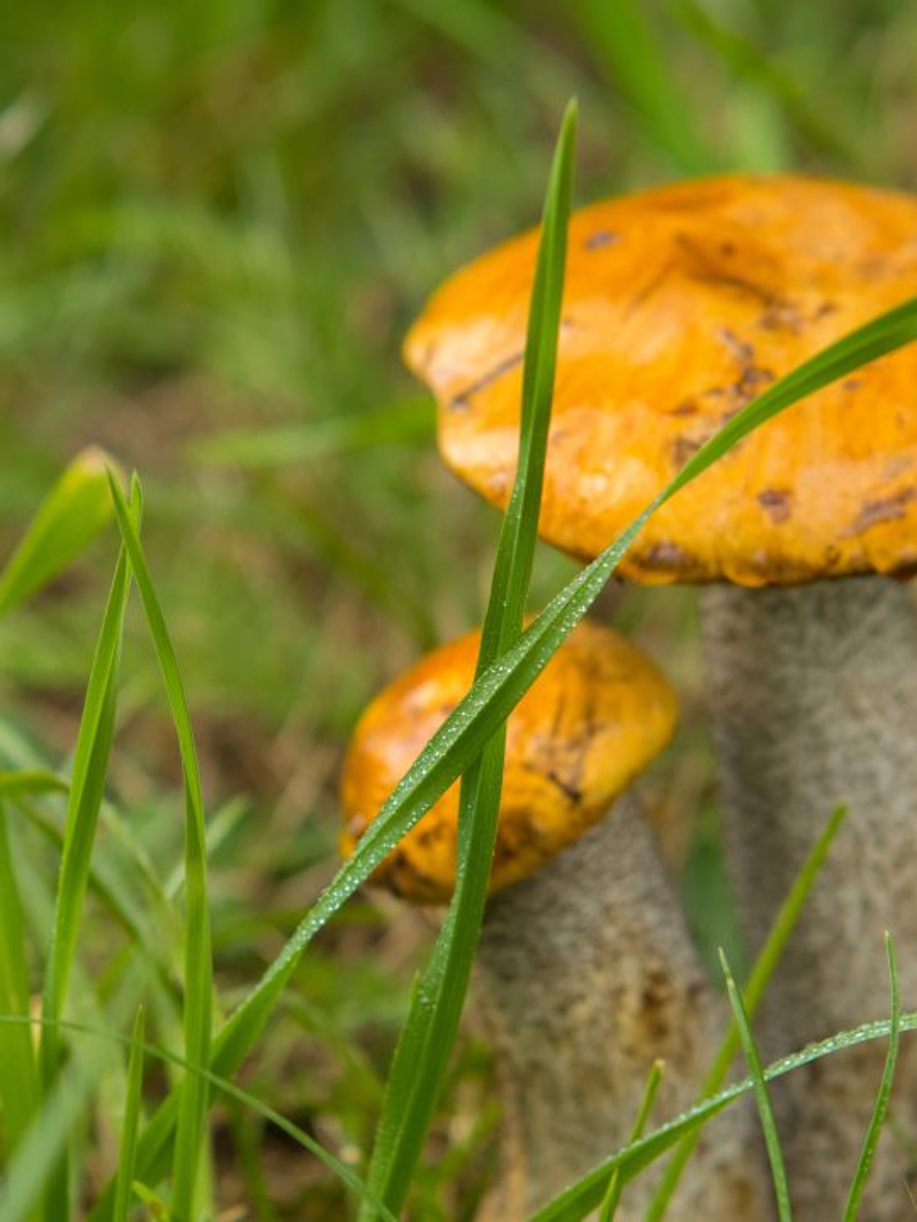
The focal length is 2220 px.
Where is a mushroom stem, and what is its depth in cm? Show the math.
Position in the image: (603, 1025)
Endpoints: (573, 846), (637, 1216)
Size in pixels = √((637 - 573)² + (1216 - 846)²) = 375 px
Actual size ≈ 5.1 cm
Depth = focal length · actual size / size in pixels = 2220 · 5.1 / 375 = 30.2 cm
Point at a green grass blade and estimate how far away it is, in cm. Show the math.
Position in the image: (192, 886)
Endpoints: (116, 484), (192, 1212)
Size in pixels = √((192 - 116)² + (1212 - 484)²) = 732 px
Actual size ≈ 7.8 cm
Depth = focal length · actual size / size in pixels = 2220 · 7.8 / 732 = 23.7 cm
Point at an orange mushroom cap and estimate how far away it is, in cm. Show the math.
Position in the image: (542, 756)
Endpoints: (342, 837), (668, 684)
Size in pixels = √((668 - 342)² + (837 - 684)²) = 360 px
Actual size ≈ 4.5 cm
Depth = focal length · actual size / size in pixels = 2220 · 4.5 / 360 = 27.8 cm
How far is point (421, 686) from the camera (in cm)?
28.5
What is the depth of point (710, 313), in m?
0.28
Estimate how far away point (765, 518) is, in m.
0.26
